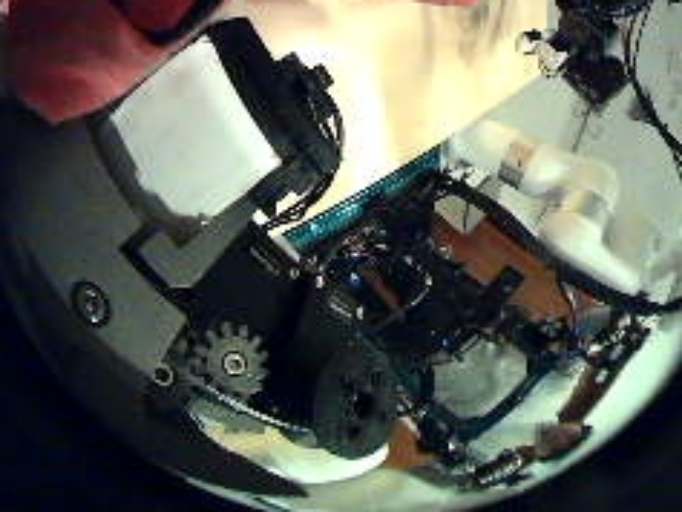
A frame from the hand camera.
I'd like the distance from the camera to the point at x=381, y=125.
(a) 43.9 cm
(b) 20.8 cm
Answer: (b)
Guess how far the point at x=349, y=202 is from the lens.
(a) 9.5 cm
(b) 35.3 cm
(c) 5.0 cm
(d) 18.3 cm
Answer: (b)
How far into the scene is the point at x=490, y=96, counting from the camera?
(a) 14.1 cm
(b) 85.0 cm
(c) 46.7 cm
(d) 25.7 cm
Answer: (d)
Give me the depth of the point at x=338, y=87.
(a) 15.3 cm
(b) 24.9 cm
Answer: (a)
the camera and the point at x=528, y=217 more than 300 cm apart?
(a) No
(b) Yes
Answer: (a)
